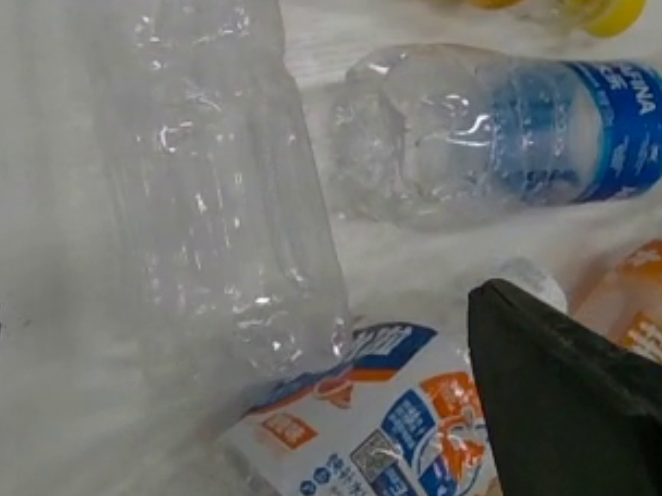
So how far is pixel (471, 490) from pixel (636, 470)? Answer in m. Just the number.

0.191

distance camera pixel (636, 470)
Answer in m. Just the number.

0.086

From where this photo was taken, how far away is pixel (120, 5)? Answer in m. Just the number.

0.261

What is the depth value of pixel (464, 481)? Answer in m. Just the number.

0.267

How far is pixel (471, 490) from where the picture was taken? Answer in m. Just the number.

0.269

What's nearer the camera in this picture, pixel (512, 205) or pixel (9, 42)?

pixel (9, 42)

